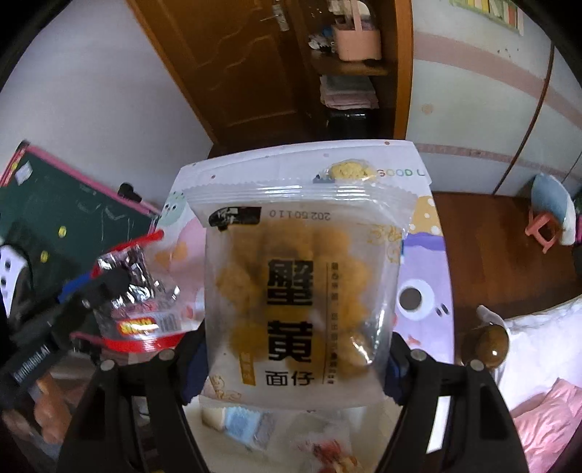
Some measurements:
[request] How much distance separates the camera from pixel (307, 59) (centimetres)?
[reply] Close to 93.7 centimetres.
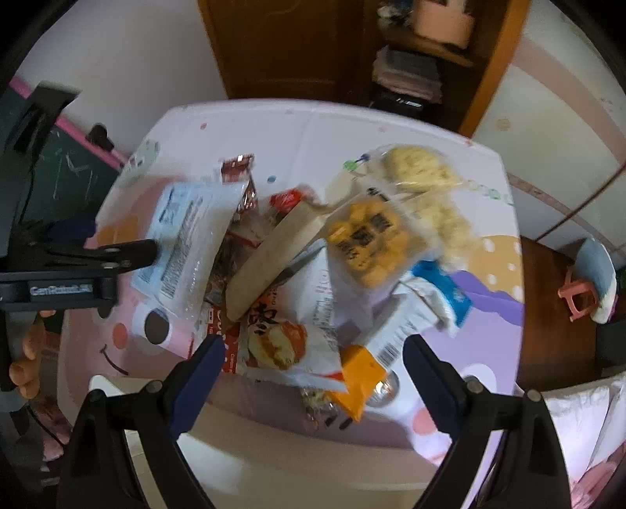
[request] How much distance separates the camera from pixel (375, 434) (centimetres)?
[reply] Close to 18.2 centimetres.
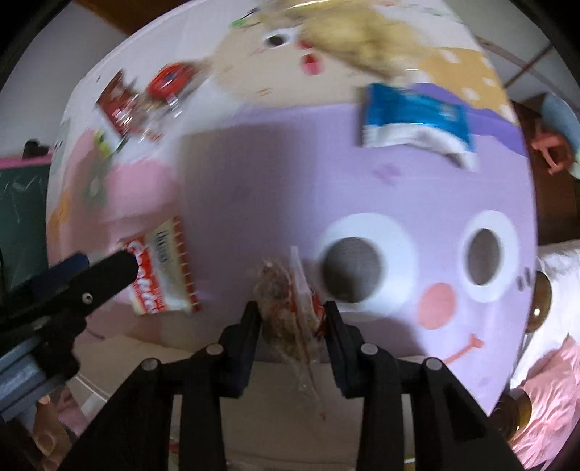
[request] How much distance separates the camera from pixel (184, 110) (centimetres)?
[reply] Close to 13.8 centimetres.
